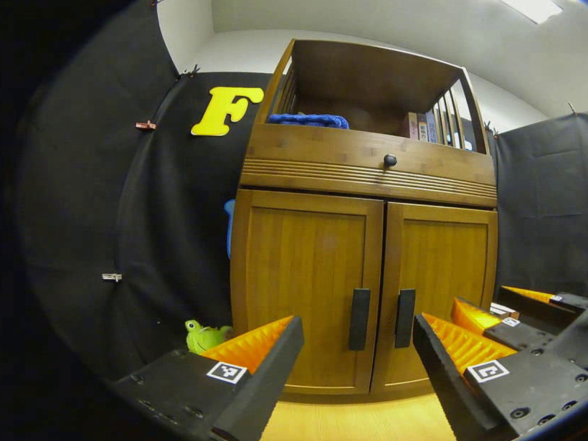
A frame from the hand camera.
Compared with the spot at column 501, row 196, is the blue cloth @ column 308, row 120 closer to the camera?
Answer:
yes
Please report the distance between the lens and the wooden shoe cabinet @ column 365, row 164. Report lengths in m. Digits only.
Answer:
0.406
Give me the range from the camera to the spot at column 537, row 266. Report lengths in m. Digits only.
Answer:
0.605
depth check: the spot at column 314, row 202 vs the green toy frog @ column 204, row 335, which is farther
Answer:
green toy frog @ column 204, row 335
What's the range from the camera to the spot at column 337, row 194? Report lengths in m. Digits only.
Answer:
0.414
Given 1 m, is the spot at column 333, row 134 nearer the camera than that?
Answer:
yes
Compute the depth of the spot at column 249, row 153 in camera coordinates. Report lengths in m. Digits only.
Answer:
0.434
